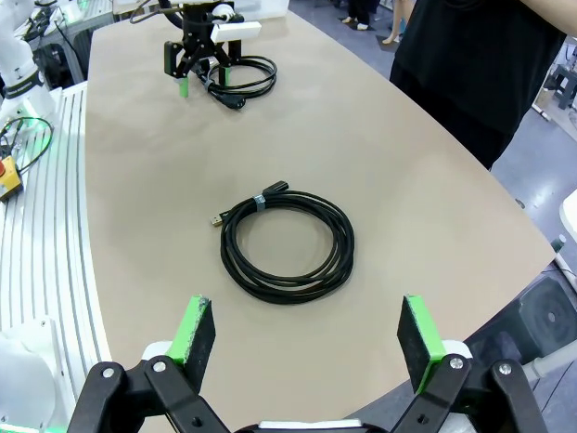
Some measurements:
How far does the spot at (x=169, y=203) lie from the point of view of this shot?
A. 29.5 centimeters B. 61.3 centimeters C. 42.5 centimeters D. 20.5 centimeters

C.

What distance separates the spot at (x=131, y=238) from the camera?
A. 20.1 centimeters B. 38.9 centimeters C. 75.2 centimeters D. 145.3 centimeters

B.

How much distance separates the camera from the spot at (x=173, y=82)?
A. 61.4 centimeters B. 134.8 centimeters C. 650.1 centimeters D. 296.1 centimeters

A.

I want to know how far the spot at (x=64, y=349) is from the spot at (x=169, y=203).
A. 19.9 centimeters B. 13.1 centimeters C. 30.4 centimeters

C.

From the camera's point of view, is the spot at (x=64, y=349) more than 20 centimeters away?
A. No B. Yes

B.

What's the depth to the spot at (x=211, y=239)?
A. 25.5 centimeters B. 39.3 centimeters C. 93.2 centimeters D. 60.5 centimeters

B.

